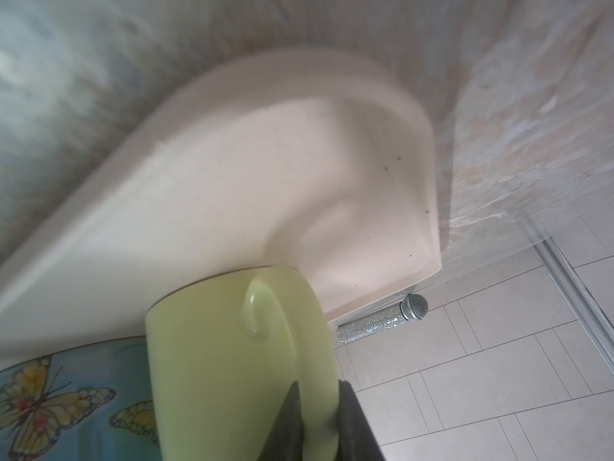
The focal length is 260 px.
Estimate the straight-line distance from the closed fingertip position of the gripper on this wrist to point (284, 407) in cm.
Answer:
2.3

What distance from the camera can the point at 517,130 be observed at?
8.9 cm

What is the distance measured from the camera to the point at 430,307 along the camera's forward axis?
25.78 inches

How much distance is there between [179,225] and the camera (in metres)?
0.066

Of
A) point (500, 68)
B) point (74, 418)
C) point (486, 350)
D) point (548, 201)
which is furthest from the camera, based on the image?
point (486, 350)

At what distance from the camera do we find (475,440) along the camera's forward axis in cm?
55.1

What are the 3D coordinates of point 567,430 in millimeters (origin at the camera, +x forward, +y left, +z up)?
(484, -541, -386)

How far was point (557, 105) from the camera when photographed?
8.4cm

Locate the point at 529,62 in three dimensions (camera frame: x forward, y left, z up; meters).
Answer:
(0.063, -0.056, 0.039)

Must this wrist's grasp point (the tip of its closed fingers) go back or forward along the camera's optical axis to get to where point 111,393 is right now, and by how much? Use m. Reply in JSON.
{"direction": "forward", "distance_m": 0.038}

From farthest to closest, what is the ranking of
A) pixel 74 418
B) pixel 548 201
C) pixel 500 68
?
1. pixel 548 201
2. pixel 74 418
3. pixel 500 68

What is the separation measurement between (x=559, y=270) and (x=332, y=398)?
70.4 cm

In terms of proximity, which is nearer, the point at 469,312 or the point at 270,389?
the point at 270,389

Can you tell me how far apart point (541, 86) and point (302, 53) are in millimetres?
76

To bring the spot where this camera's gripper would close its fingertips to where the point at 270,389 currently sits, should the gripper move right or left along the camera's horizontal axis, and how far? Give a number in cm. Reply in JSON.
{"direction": "left", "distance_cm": 1.8}

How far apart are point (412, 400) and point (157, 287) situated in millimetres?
733

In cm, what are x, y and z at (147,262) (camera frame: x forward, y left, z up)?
(8.0, 4.7, -0.9)

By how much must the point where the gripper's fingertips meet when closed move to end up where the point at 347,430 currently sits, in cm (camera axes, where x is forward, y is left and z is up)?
(-2.8, -0.5, 0.6)

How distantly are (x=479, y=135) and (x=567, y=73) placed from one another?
0.024 metres

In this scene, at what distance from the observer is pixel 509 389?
21.39 inches

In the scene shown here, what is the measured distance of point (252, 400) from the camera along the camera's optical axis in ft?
0.291

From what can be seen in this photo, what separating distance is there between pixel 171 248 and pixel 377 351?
73.1 cm

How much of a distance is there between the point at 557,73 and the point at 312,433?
11.6 cm

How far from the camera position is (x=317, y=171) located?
6.3 centimetres

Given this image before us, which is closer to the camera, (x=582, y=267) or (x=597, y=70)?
(x=597, y=70)

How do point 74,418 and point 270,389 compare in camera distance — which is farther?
point 74,418

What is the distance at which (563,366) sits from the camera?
1.669 feet
